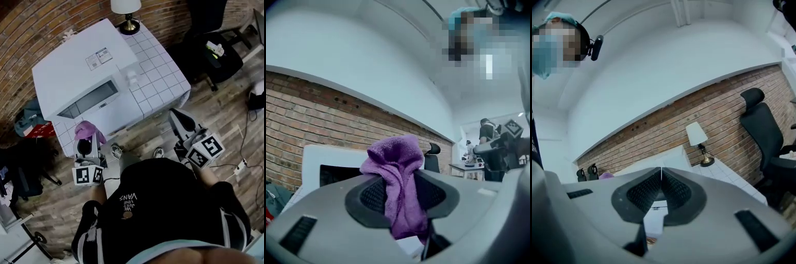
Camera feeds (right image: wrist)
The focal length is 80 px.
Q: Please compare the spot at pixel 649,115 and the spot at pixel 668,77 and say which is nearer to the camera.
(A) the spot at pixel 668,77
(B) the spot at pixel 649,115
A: (A) the spot at pixel 668,77
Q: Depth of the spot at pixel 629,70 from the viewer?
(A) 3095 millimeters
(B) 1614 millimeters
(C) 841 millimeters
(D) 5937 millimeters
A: (C) 841 millimeters
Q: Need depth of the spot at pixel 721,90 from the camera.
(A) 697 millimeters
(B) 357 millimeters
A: (A) 697 millimeters
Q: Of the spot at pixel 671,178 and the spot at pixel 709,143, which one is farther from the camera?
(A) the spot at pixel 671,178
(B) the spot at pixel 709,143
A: (B) the spot at pixel 709,143
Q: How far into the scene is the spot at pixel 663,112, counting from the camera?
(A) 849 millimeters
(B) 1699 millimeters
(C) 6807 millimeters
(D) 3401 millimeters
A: (A) 849 millimeters
